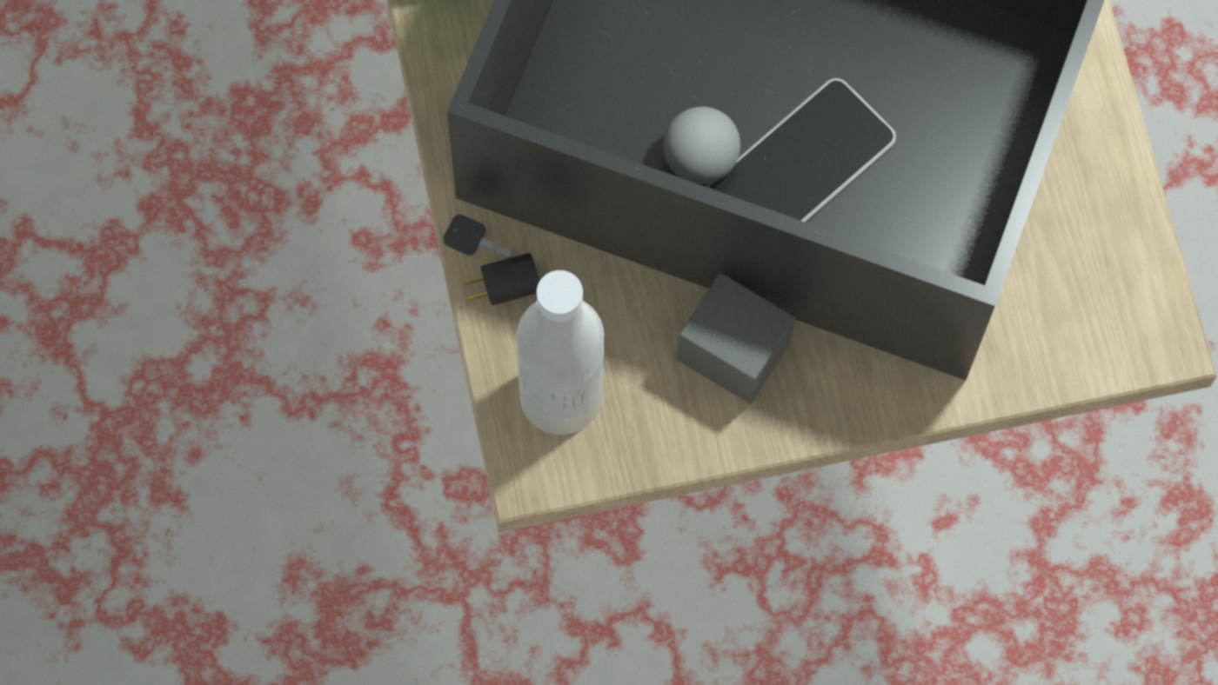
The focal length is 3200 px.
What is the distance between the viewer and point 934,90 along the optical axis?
2.398 meters

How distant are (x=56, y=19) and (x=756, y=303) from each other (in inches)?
52.39

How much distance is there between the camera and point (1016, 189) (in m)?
2.374

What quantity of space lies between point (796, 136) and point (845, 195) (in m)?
0.057

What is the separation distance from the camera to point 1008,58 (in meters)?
2.407

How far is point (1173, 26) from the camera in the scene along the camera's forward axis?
11.117 feet

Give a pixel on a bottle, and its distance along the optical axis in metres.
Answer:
[560, 357], 2.166 metres

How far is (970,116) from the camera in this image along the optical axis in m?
2.392

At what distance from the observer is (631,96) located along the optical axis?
239.4 centimetres

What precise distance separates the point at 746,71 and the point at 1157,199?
12.64 inches

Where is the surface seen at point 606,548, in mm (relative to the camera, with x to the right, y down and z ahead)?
(-2, 206, 3205)

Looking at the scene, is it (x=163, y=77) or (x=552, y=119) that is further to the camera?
(x=163, y=77)

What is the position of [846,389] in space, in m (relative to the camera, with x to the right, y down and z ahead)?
(0.173, 0.035, 2.328)

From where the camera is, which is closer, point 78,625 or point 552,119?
point 552,119

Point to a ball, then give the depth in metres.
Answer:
(701, 145), 2.324 metres

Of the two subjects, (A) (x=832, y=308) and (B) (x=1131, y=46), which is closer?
(A) (x=832, y=308)

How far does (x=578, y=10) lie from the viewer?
2.416 meters

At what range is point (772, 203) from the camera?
2.360m

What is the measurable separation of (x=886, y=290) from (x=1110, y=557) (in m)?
1.066
